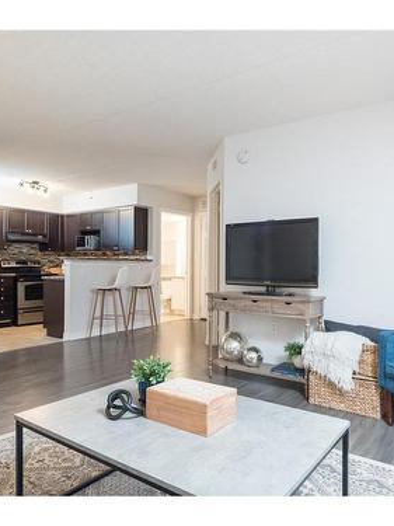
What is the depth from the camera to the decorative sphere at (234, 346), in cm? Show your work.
Opposite edges: (232, 330), (232, 361)
True size across the line of sight ≈ 28.6 cm
Apparent size = 361 − 330 = 31 px
Focal length ≈ 380 px
Depth = focal length × true size ÷ apparent size = 380 × 28.6 ÷ 31 = 350.6 cm
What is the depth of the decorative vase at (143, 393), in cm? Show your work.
Opposite edges: (146, 381), (141, 404)
True size across the line of sight ≈ 10.7 cm
Apparent size = √((146 − 141)² + (404 − 381)²) = 24 px
Depth = focal length × true size ÷ apparent size = 380 × 10.7 ÷ 24 = 169.4 cm
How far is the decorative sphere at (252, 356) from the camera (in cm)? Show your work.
Opposite edges: (252, 345), (252, 367)
True size across the line of sight ≈ 19.2 cm
Apparent size = 367 − 345 = 22 px
Depth = focal length × true size ÷ apparent size = 380 × 19.2 ÷ 22 = 331.6 cm
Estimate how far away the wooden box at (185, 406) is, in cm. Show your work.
Opposite edges: (146, 396), (236, 414)
True size across the line of sight ≈ 36.5 cm
Apparent size = √((236 − 146)² + (414 − 396)²) = 92 px
Depth = focal length × true size ÷ apparent size = 380 × 36.5 ÷ 92 = 150.8 cm
